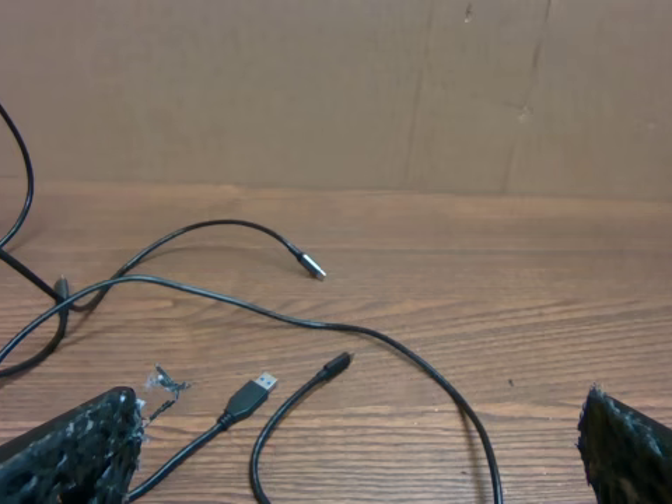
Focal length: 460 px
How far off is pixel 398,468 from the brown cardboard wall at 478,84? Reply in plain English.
I'd say 48.3 cm.
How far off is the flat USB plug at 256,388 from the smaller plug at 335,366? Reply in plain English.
I'd say 5.7 cm.
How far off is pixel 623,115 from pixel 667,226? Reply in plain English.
I'd say 16.3 cm.
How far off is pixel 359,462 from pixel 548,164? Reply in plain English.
I'd say 52.6 cm.
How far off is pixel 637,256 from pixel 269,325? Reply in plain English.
I'd say 42.8 cm.
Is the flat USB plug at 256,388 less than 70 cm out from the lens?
Yes.
